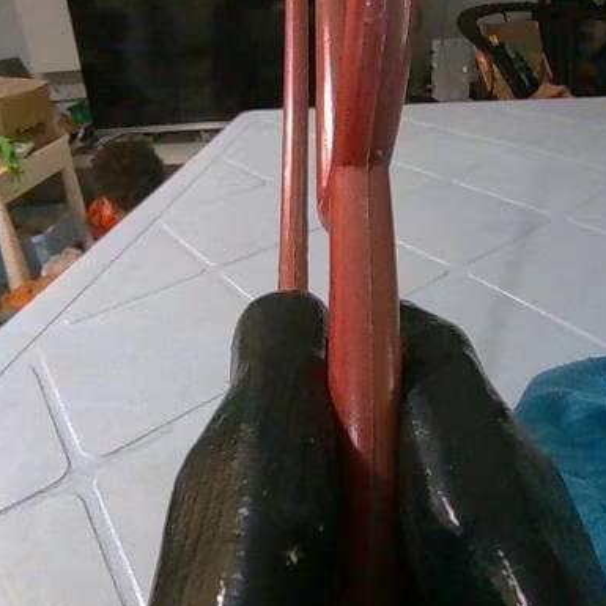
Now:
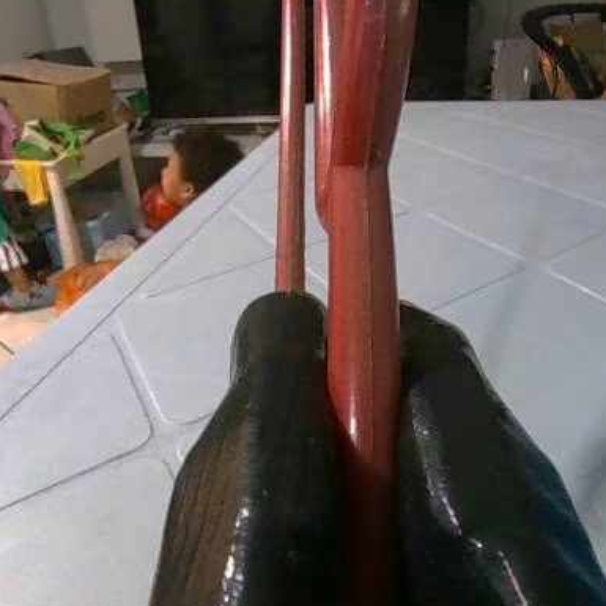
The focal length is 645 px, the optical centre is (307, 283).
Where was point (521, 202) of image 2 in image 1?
[448, 206]
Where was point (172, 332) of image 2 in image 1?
[94, 360]
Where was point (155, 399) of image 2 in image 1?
[73, 431]
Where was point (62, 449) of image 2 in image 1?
out of view
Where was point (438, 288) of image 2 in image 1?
hidden
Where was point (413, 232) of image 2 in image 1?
hidden
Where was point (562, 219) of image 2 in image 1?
[486, 222]
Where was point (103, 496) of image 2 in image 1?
[14, 539]
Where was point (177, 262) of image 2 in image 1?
[102, 284]
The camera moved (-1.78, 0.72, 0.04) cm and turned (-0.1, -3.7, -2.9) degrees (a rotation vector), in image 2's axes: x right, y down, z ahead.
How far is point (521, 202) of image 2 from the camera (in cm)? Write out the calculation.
In image 1: (448, 206)
Lens distortion: small
Without the rotation = (448, 206) rotated by (0.1, 3.7, 2.9) degrees = (496, 212)
Parallax in x = 496 − 521 = -25 px
Pixels from centre = 496 − 307 = 189 px
Depth = (focal length × move right − pixels from centre × move ahead) ÷ parallax = (645 × (-1.78) − 189 × 0.04) ÷ (-25) = (-1148.1 − 7.56) ÷ (-25) = -1155.66 ÷ (-25) = 46.2 cm
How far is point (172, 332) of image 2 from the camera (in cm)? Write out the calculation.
In image 1: (94, 360)
Lens distortion: small
Without the rotation = (94, 360) rotated by (0.1, 3.7, 2.9) degrees = (136, 348)
Parallax in x = 136 − 172 = -36 px
Pixels from centre = 136 − 307 = -171 px
Depth = (focal length × move right − pixels from centre × move ahead) ÷ parallax = (645 × (-1.78) − (-171) × 0.04) ÷ (-36) = (-1148.1 − (-6.84)) ÷ (-36) = -1141.26 ÷ (-36) = 31.7 cm
